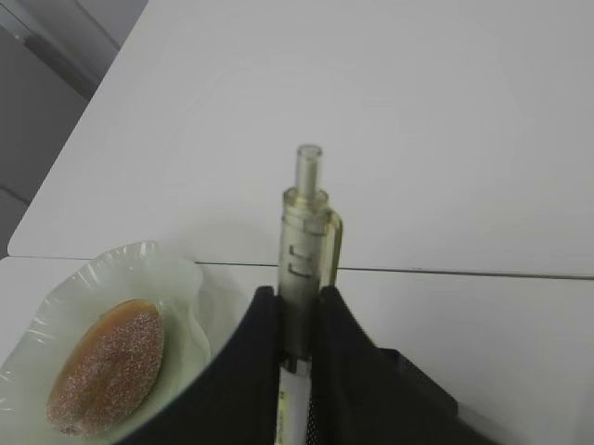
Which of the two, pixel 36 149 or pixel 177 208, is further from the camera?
pixel 36 149

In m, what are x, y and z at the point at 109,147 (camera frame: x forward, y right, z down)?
(0.650, -0.268, -0.081)

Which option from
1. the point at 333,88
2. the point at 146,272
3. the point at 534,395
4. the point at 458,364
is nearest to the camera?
the point at 534,395

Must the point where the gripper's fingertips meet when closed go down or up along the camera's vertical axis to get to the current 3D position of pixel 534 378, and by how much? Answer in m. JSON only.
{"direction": "down", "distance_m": 0.072}

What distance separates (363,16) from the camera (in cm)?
52.4

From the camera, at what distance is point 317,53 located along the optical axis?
52.9 cm

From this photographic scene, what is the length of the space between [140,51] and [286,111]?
0.41 metres

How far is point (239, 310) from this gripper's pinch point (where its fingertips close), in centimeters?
27.6

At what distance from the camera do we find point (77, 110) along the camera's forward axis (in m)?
1.25

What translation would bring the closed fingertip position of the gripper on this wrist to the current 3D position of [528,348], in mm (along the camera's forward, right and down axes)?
(144, 134, 57)

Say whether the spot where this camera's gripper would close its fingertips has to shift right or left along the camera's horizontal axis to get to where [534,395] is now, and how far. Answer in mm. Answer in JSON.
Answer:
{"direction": "right", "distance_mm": 130}

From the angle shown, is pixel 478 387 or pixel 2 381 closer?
pixel 478 387

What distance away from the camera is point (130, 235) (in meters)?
0.52

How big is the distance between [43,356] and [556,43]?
20.39 inches

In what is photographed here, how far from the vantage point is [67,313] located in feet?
1.40

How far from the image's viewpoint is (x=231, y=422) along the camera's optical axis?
0.06 metres

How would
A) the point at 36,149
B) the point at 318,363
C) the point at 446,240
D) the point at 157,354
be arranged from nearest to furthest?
1. the point at 318,363
2. the point at 446,240
3. the point at 157,354
4. the point at 36,149

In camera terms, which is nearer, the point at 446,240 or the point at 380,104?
the point at 446,240

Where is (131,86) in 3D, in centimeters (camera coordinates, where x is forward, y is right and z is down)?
(72.6, -26.6, -18.8)

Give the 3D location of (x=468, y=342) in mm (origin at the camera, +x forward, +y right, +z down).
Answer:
(283, 104, 85)

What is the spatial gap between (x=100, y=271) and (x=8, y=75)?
3.009ft

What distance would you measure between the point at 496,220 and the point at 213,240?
0.26 metres

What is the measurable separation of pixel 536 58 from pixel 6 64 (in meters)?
1.17

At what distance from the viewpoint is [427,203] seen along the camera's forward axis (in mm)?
350

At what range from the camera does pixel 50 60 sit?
4.179ft

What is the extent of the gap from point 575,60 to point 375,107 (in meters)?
0.16

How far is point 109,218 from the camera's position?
1.821ft
